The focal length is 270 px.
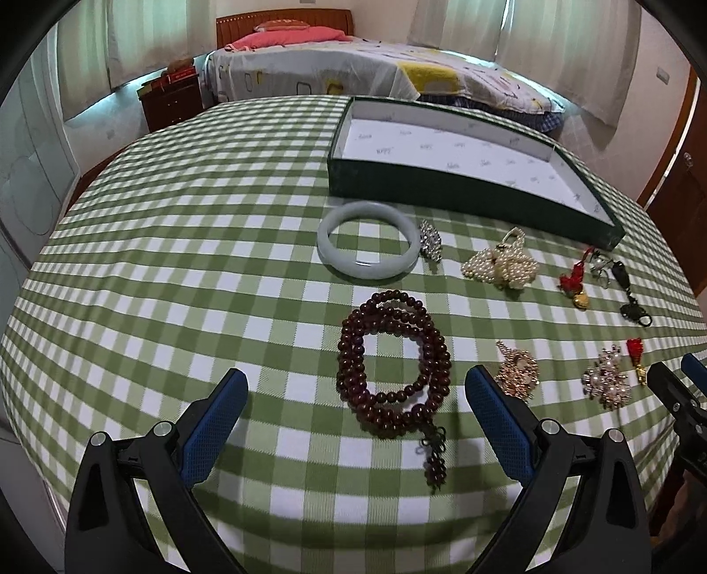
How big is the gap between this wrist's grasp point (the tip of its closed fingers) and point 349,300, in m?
0.04

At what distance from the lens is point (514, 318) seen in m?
0.15

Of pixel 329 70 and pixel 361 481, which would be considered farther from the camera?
pixel 329 70

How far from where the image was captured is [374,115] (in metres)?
0.32

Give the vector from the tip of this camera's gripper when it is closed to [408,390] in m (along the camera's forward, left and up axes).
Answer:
(-0.014, -0.024, -0.009)

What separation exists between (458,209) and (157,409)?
0.838 ft

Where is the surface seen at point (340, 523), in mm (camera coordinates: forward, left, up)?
(88, 8, -101)

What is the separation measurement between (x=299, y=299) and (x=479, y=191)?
0.520ft

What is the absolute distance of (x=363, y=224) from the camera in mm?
192

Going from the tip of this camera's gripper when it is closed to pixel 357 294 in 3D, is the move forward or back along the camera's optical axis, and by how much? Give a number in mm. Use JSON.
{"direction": "forward", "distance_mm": 27}

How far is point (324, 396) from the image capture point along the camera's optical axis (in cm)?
12.3

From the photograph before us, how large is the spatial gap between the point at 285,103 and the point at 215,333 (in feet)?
1.39

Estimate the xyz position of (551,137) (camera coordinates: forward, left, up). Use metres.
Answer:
(1.189, -1.258, 1.027)

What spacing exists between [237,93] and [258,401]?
1.65m

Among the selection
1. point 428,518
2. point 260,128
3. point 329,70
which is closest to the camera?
point 428,518

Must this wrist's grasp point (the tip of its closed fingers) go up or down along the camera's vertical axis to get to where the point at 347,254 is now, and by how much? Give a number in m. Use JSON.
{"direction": "up", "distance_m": 0.062}

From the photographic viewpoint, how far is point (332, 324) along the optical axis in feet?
0.48

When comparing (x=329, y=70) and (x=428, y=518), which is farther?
(x=329, y=70)

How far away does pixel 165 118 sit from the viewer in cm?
125.4

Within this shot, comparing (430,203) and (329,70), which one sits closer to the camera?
(430,203)

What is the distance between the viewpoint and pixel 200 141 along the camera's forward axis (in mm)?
288

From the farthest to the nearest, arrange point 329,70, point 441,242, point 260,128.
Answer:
point 329,70, point 260,128, point 441,242

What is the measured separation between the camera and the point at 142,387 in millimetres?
113

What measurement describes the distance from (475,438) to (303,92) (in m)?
0.99

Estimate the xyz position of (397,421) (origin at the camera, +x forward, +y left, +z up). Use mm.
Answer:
(111, -18, -56)

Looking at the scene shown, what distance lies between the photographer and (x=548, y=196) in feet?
0.83

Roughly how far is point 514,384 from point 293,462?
11.9 centimetres
